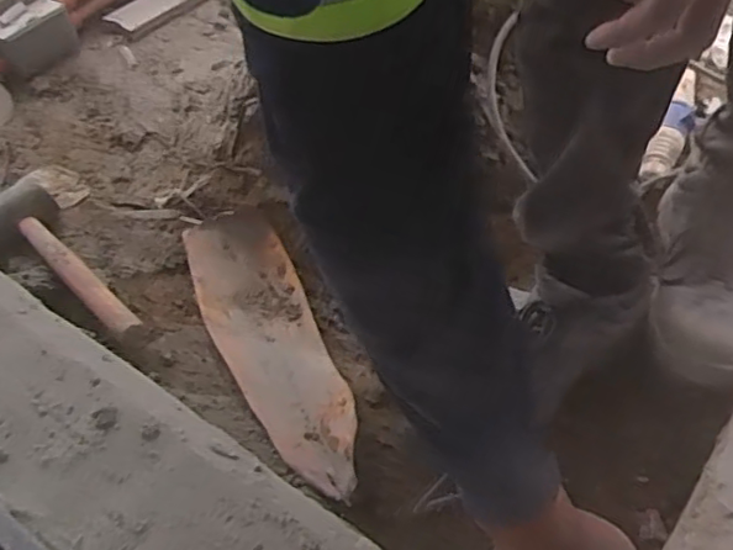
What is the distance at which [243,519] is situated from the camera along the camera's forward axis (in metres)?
0.604

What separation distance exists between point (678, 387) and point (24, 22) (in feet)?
3.557

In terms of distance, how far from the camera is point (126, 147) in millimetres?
1109

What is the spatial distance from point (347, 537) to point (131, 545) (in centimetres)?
17.8

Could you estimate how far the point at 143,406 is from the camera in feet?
2.220

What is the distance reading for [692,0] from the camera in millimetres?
361

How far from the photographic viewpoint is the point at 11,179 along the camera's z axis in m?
1.068

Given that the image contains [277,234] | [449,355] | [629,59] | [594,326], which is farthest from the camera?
[277,234]

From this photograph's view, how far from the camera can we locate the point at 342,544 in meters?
0.590

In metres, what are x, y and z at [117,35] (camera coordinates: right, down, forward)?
(-0.420, -0.405, 1.231)

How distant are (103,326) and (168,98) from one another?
46.7 cm

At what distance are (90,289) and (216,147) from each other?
0.892 ft

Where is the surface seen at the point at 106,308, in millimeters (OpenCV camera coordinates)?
(-297, 39, 834)

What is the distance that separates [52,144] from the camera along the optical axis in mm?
1116

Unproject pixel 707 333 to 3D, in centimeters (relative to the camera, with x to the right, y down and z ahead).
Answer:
(33.1, 5.7, 70.9)

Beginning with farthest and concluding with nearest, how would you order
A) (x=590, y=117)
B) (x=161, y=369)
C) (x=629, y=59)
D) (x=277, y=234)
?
(x=277, y=234) → (x=161, y=369) → (x=590, y=117) → (x=629, y=59)

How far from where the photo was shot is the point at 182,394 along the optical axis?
30.82 inches

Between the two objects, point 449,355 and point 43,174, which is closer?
point 449,355

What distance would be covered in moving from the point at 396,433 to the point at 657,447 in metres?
0.260

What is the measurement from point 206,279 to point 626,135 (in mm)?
555

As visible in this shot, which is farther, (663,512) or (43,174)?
(43,174)

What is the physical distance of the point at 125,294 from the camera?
3.039 feet

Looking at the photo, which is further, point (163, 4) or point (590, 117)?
point (163, 4)
